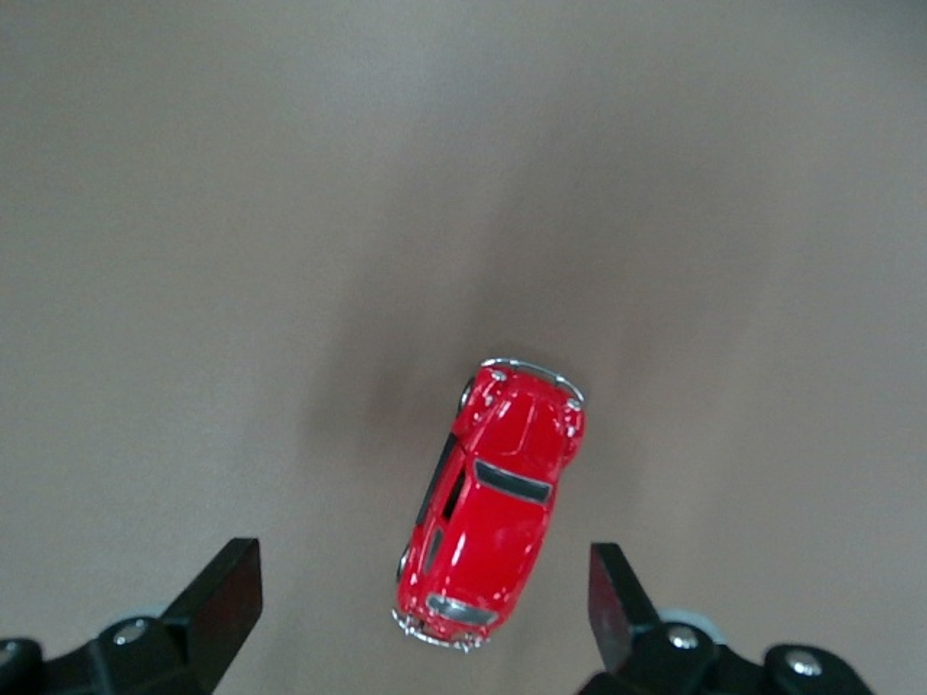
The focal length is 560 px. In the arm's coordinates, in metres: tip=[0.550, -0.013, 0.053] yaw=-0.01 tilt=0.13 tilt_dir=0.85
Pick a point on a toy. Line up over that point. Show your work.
Toy: at (493, 506)
Where the gripper would land: (427, 517)
Offset right in the picture ≈ 0.021 m
Offset up in the picture ≈ 0.007 m
Picture right, in the arm's axes = (cos(yaw), sin(yaw)) = (cos(-0.01), sin(-0.01)) = (1.000, -0.010)
Picture up, in the arm's axes = (-sin(yaw), cos(yaw)) = (0.010, 1.000)
Move = offset right * picture right + offset up * picture up = 0.021 * (1.000, -0.010) + 0.007 * (0.010, 1.000) = (0.021, 0.007) m
Target = tip + move = (0.550, -0.013) + (0.021, 0.007) = (0.571, -0.006) m
Length of the move = sqrt(0.021^2 + 0.007^2) = 0.022 m
Lined up already (within 0.02 m)? 0.022 >= 0.02, so no
